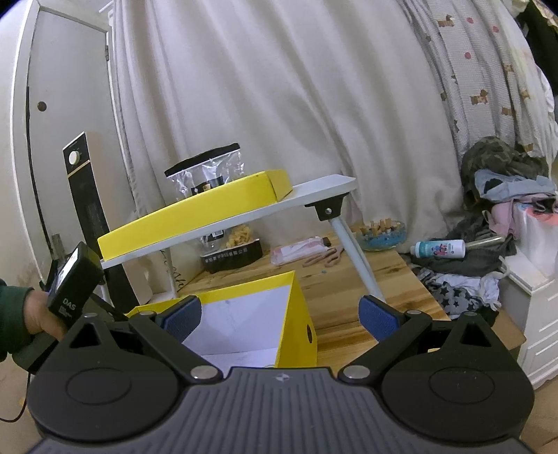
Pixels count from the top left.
**Question:** Between the white folding table @ (314, 196) and the yellow lid @ (195, 213), what's the distance? No need to be exact.
**Answer:** about 14 cm

**Question:** Estimate the distance between the camera and the yellow lid @ (195, 213). No need to be exact.
**Answer:** about 29 cm

**Question:** How much distance separates the camera from the white folding table @ (314, 196)? No need to be exact.
**Answer:** about 27 cm

**Question:** From the spot at pixel (313, 101), how far is the spot at pixel (300, 92)? No need to be exact.
**Answer:** about 5 cm

**Question:** If you measured from the camera, would the spot at pixel (477, 257) or the spot at pixel (446, 319) be closer?
**Answer:** the spot at pixel (446, 319)

**Question:** How much distance separates the camera from the spot at pixel (431, 197)? No need to be exact.
**Answer:** about 74 cm

**Question:** Quick sanity check: the spot at pixel (451, 417) more than 2.2 cm out from the camera? True or false?
**Answer:** true

**Question:** Tell me how far into the scene the spot at pixel (313, 101) sits, measured from the camera. No need to be exact.
**Answer:** about 75 cm

